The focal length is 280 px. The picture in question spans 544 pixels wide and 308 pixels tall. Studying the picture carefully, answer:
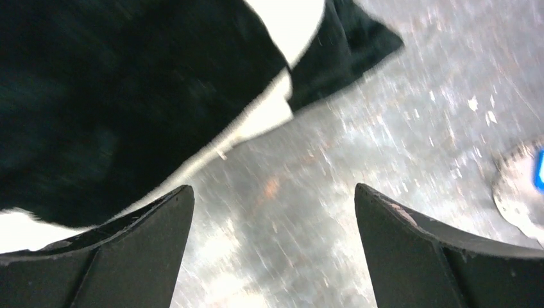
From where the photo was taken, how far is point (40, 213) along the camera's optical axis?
134 millimetres

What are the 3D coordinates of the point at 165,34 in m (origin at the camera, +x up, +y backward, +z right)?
(0.052, -0.120, -0.048)

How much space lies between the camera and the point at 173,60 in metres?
0.130

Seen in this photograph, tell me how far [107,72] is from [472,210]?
330mm

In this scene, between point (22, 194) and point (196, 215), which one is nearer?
point (22, 194)

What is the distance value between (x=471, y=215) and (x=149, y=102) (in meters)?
0.310

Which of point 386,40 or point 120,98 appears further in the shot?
point 386,40

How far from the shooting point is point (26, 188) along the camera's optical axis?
0.120 metres

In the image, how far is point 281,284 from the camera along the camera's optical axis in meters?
0.258

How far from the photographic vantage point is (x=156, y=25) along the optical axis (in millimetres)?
115

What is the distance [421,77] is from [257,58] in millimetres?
205

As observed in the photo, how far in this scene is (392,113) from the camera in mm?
280

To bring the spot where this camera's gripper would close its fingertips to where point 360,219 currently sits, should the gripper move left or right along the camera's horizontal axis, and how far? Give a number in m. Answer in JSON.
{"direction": "right", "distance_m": 0.044}

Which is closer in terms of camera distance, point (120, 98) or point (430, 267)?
point (430, 267)

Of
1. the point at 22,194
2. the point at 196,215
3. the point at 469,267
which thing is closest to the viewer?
the point at 469,267

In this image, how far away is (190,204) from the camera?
0.146 meters

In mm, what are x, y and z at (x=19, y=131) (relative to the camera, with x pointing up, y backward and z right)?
(9, -103, -96)

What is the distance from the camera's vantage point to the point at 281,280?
0.847 ft

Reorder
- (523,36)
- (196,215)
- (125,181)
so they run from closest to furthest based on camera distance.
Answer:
(125,181), (196,215), (523,36)

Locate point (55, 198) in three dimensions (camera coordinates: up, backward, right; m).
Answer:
(-0.021, -0.132, -0.107)

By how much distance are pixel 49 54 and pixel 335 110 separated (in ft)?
0.745

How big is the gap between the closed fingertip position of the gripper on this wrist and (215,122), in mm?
57

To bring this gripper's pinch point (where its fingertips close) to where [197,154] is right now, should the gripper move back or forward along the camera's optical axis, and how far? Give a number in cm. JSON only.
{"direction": "forward", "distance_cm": 3.0}

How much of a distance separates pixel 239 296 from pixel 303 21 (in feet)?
0.768

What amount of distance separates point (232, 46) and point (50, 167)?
0.334ft

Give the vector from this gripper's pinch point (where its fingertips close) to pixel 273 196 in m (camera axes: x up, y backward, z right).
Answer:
(-0.020, -0.114, -0.001)

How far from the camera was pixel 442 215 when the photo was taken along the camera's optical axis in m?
0.277
